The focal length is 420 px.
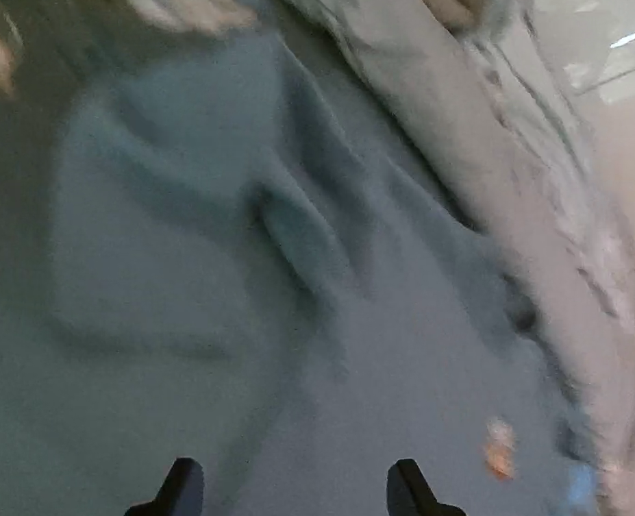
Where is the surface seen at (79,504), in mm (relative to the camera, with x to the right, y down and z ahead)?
(-90, 89, 121)

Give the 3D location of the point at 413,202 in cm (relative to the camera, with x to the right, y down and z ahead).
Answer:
(6.9, -4.1, 29.9)

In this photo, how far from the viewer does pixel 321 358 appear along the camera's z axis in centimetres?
20.9

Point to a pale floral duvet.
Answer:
(476,100)

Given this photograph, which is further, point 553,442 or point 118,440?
point 553,442

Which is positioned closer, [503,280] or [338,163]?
[338,163]

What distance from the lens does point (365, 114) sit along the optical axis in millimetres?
353

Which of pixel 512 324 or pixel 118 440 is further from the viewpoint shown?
pixel 512 324

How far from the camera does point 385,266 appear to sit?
0.865 feet

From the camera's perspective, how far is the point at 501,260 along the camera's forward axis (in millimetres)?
345

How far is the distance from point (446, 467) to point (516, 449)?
0.341 feet

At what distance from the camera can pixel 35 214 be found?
153 mm

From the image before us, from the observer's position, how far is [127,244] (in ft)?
0.551

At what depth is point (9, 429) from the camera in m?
0.116

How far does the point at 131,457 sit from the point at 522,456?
31.2cm

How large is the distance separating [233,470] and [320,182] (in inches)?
6.56

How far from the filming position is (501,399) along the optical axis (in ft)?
1.003

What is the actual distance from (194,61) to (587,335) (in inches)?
17.96
